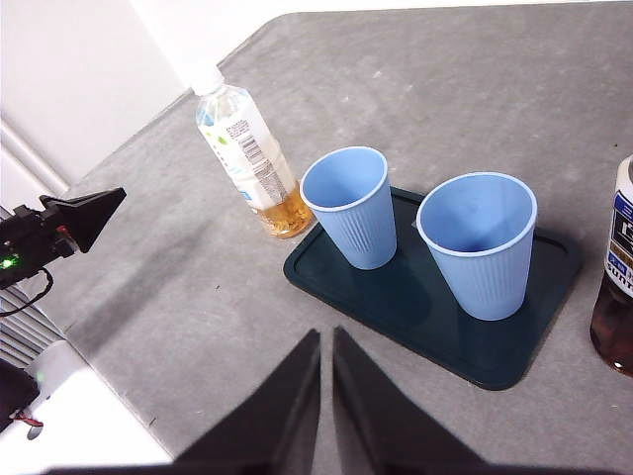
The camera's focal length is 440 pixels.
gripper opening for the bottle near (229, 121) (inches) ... 2.3
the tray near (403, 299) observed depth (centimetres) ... 42.9
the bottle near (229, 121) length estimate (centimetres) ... 21.5
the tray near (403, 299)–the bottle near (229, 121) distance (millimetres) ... 237
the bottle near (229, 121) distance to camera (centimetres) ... 42.3
